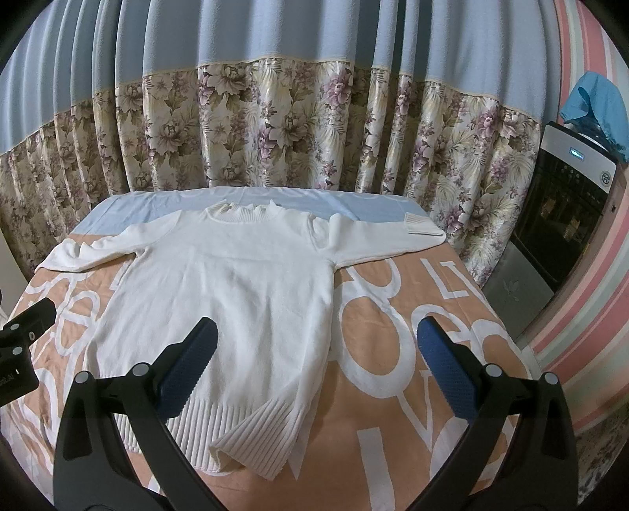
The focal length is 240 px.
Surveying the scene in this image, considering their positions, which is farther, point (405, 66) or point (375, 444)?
point (405, 66)

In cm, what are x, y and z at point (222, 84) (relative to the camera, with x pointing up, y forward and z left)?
(55.3, 62.4, 30.7)

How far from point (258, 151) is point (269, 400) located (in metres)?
0.74

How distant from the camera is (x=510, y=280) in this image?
75.5cm

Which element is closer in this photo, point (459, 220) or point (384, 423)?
point (384, 423)

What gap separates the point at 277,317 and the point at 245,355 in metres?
0.07

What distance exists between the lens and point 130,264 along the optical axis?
0.38 m

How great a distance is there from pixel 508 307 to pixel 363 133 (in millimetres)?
902

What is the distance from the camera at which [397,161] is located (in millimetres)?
765

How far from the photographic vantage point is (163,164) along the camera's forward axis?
714 millimetres

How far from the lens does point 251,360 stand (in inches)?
10.47

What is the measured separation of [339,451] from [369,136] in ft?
2.63

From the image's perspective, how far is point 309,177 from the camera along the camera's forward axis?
2.872 feet

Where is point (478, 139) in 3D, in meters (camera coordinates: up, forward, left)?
(0.371, 0.609, -0.541)

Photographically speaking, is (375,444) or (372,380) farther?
(372,380)

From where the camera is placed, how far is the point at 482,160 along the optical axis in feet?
2.05

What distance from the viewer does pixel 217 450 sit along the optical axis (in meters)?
0.17

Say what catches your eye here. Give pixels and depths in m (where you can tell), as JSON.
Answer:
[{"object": "blue sheet", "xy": [346, 200], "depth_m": 0.632}, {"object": "dark appliance", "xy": [562, 208]}]
